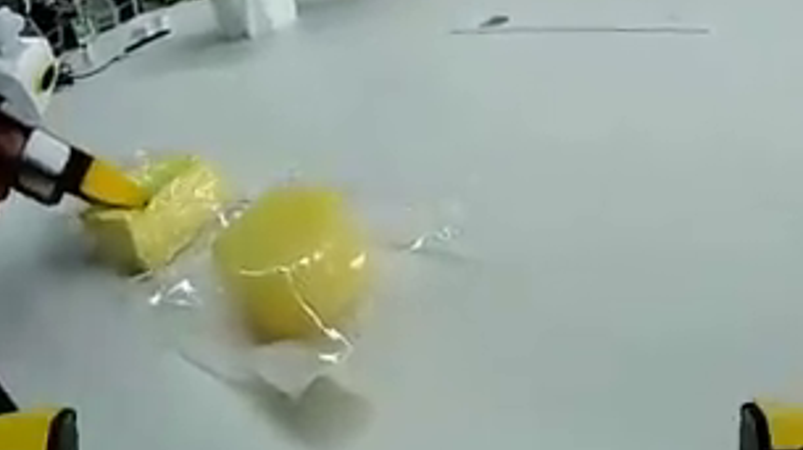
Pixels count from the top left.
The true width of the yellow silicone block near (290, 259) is 6.7cm.
